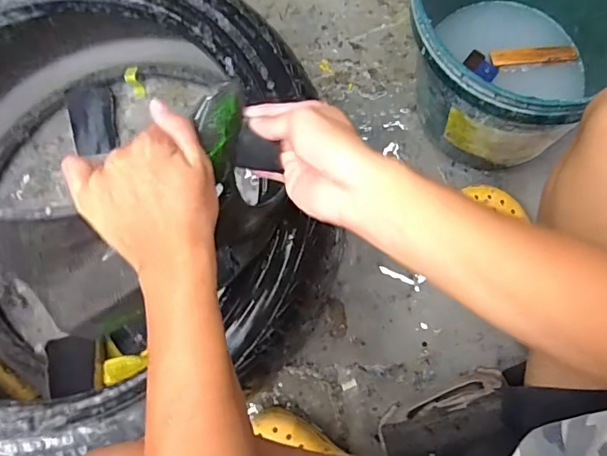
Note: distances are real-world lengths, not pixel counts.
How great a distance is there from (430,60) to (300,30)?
1.400 feet

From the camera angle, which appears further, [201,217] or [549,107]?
[549,107]

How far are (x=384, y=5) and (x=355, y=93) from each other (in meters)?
0.19

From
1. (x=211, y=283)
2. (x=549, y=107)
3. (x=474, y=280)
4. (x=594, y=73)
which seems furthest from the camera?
(x=594, y=73)

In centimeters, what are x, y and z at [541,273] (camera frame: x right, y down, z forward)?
(14.4, 2.8, 26.6)

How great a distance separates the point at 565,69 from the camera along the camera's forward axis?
2.293 ft

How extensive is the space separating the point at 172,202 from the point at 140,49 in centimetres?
66.0

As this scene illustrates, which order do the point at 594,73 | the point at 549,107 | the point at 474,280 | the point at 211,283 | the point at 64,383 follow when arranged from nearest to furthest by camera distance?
the point at 474,280 < the point at 211,283 < the point at 549,107 < the point at 594,73 < the point at 64,383

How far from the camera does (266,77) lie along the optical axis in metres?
0.62

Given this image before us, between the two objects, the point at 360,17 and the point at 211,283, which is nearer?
the point at 211,283

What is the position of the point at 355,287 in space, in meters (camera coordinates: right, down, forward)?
(0.092, 0.099, 0.790)

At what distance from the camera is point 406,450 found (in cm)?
52.7

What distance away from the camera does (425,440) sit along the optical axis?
524 mm

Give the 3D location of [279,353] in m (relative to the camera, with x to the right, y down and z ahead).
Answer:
(-0.024, 0.153, 0.602)

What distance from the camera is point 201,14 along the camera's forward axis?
0.65m

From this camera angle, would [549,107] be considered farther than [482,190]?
No

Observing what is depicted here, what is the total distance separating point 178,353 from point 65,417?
336mm

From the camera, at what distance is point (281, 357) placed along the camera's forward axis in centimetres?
61.7

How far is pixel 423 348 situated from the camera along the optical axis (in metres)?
0.76

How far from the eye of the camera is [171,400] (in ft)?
1.04

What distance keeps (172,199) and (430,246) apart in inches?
7.17

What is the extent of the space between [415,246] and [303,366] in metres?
0.52

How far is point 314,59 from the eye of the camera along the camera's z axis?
882 mm
